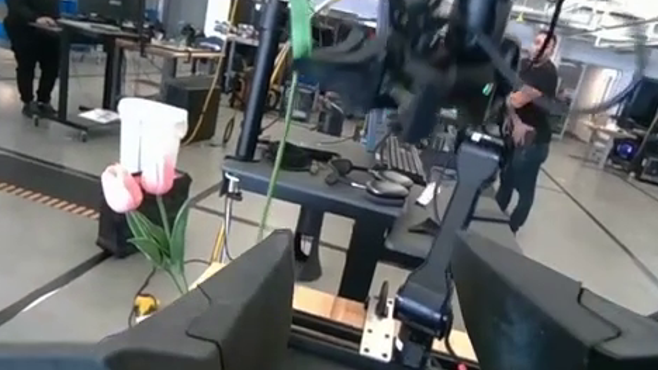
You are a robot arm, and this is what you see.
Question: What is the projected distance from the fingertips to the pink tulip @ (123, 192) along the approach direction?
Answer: 31.3 cm

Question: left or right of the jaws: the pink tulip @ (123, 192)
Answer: left

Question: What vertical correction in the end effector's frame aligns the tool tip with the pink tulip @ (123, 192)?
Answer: down 11.8 cm

